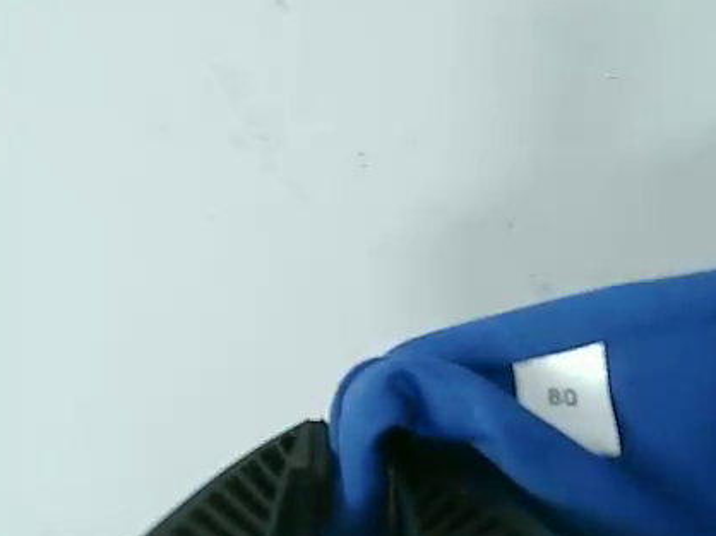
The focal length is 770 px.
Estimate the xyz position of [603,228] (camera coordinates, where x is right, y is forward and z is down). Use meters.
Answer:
(0.090, 0.280, -0.014)

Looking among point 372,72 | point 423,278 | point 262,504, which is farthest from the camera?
point 423,278

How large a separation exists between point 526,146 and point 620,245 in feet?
0.202

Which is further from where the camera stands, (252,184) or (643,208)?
(643,208)

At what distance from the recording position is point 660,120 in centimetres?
25.9

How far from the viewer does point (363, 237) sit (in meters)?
0.261

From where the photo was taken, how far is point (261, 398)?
29.2 cm

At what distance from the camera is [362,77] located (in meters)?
0.231

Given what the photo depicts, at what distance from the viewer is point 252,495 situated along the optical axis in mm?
110

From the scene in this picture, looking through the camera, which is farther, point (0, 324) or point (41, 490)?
point (41, 490)

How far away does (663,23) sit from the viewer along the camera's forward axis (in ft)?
0.786

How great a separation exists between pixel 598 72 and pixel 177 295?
15.4 centimetres

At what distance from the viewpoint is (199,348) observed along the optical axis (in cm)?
27.3

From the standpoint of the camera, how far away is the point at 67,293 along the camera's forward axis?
0.251 meters

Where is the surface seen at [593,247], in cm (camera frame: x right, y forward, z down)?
(8.7, 28.4, -0.8)

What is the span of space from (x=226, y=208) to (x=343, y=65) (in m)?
0.057

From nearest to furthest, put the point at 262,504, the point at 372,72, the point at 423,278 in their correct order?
the point at 262,504, the point at 372,72, the point at 423,278

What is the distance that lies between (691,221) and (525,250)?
0.215ft

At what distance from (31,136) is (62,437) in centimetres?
11.6

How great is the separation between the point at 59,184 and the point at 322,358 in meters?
0.109

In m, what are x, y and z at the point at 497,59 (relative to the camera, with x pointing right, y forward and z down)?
(0.042, 0.236, -0.063)

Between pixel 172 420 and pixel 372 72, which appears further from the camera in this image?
pixel 172 420

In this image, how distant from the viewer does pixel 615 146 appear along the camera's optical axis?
261mm
